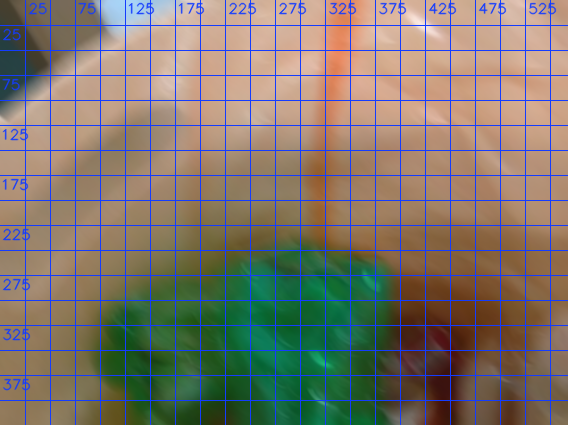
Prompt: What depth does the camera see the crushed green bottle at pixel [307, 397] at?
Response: 165 millimeters.

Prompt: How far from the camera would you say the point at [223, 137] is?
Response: 219 millimeters.

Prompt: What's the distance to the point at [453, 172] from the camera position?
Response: 245 millimeters.

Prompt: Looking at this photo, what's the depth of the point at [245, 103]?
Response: 212 millimeters.

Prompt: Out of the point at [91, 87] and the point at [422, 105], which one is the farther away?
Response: The point at [422, 105].

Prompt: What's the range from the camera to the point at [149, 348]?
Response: 194 millimeters.

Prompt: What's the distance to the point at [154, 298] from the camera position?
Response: 202 millimeters.

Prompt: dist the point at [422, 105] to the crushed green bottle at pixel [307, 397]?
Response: 125 millimeters.

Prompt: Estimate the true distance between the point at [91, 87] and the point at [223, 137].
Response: 59 millimeters.

